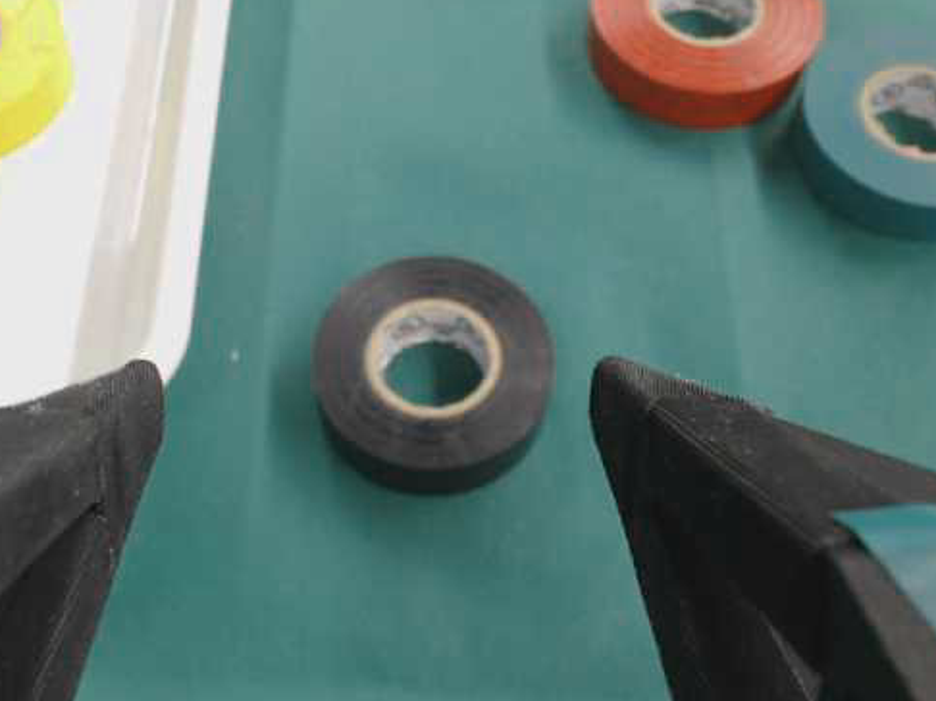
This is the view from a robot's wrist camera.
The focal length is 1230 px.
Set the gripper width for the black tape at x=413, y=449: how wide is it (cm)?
6.5 centimetres.
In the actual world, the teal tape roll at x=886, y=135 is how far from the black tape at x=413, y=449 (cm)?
17.9 centimetres.
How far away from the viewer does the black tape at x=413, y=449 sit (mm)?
322 millimetres.
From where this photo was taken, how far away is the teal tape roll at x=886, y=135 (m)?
0.370 metres.
